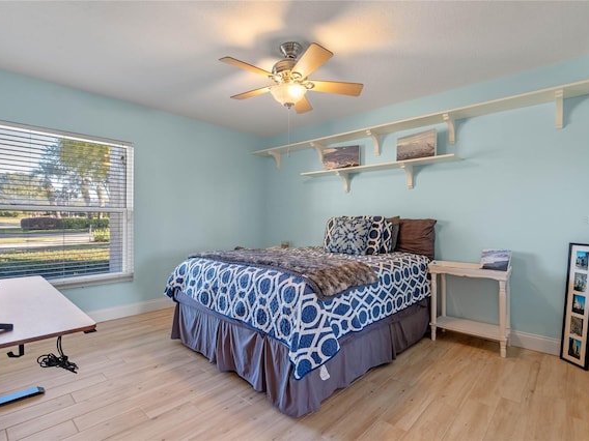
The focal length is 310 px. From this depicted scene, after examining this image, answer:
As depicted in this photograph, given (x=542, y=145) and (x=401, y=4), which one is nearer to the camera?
(x=401, y=4)

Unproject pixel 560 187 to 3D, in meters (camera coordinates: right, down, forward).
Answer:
(2.15, -0.26, 2.58)

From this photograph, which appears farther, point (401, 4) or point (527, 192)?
point (527, 192)

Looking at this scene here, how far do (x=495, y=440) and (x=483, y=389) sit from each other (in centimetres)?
52

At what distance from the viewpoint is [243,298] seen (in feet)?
6.87

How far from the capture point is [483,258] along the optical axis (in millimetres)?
2714

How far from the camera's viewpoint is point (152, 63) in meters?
2.55

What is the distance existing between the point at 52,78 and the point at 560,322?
487 centimetres

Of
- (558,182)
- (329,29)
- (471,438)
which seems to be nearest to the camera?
(471,438)

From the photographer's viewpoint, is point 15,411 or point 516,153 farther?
point 516,153

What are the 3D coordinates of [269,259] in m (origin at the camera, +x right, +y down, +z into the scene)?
(-0.19, 0.30, 2.37)

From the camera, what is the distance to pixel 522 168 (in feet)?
9.01

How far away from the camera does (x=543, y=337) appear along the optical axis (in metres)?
2.64

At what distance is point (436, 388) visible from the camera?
2066 millimetres

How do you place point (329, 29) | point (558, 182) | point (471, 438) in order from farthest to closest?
point (558, 182) → point (329, 29) → point (471, 438)

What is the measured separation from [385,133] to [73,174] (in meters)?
3.32

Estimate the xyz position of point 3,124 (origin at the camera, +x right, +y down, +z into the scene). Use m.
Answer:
(-2.55, -0.84, 2.69)

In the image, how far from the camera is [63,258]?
3.07 meters

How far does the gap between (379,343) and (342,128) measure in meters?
2.65

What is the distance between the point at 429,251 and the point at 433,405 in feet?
4.98

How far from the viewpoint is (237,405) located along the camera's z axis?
6.13 feet

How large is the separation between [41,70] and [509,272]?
172 inches

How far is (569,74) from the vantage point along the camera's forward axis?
2.54 meters
